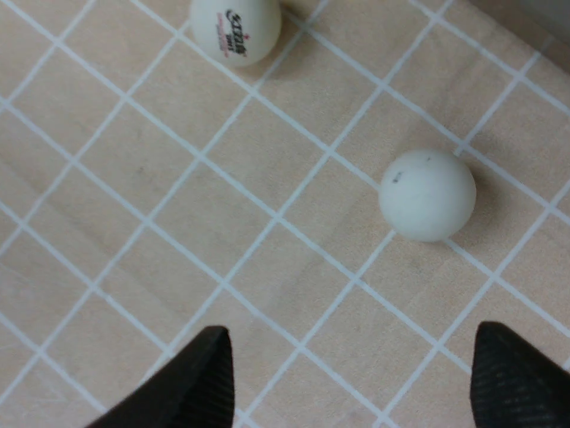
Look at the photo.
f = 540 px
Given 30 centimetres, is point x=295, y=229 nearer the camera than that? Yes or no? yes
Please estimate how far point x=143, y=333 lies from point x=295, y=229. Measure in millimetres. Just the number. 85
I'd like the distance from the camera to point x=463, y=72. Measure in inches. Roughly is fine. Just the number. 10
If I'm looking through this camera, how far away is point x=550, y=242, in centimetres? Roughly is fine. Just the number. 23
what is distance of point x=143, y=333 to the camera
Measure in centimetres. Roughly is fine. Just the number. 26
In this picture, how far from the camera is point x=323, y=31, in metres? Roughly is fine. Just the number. 0.26
